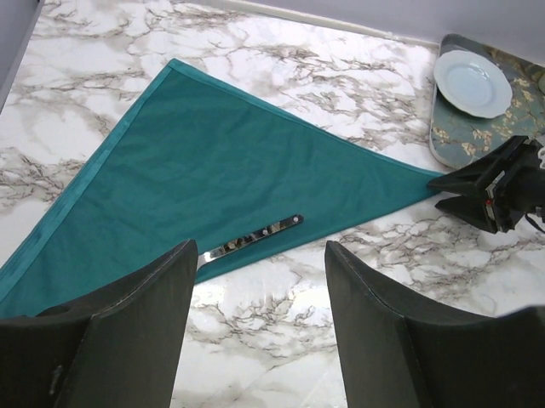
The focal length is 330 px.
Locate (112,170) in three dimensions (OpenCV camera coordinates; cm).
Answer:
(-20.9, -4.9, 42.9)

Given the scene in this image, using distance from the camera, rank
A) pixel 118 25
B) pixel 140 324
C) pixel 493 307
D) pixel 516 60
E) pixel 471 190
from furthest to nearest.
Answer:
pixel 516 60 > pixel 118 25 > pixel 493 307 > pixel 471 190 > pixel 140 324

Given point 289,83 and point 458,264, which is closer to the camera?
point 458,264

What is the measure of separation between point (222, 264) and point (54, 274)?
18.7 cm

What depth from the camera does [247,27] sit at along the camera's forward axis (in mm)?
565

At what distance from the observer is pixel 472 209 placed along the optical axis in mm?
460

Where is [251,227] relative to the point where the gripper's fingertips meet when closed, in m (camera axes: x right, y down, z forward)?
(-0.024, 0.006, 0.285)

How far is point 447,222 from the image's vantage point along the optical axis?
49.7 centimetres

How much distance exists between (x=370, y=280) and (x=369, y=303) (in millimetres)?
16

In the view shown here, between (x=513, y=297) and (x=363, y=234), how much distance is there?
23.6 centimetres

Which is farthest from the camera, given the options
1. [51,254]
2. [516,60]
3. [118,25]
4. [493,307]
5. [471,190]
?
[516,60]

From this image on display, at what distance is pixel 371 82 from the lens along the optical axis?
57.1cm

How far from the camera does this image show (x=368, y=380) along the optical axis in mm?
83

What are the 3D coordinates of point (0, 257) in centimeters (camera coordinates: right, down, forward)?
(-30.8, 5.5, 37.0)

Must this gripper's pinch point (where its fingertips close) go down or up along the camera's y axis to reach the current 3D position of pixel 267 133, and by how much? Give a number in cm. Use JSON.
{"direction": "up", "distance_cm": 12.9}

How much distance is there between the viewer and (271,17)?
23.09 inches

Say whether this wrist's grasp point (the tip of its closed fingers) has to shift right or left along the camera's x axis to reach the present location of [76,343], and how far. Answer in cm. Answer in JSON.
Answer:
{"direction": "left", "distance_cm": 3.0}

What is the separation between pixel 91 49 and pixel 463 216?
1.946ft

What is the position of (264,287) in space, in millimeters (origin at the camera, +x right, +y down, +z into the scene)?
(-13, 99, 412)

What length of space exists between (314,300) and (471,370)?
385 millimetres

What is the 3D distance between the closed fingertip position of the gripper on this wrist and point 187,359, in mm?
280

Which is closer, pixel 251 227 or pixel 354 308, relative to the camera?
pixel 354 308

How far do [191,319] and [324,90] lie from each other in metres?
0.402

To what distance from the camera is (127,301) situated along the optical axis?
0.083 metres

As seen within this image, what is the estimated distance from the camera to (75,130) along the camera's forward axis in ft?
1.446

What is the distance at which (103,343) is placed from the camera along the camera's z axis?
69mm

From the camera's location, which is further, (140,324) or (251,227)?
(251,227)
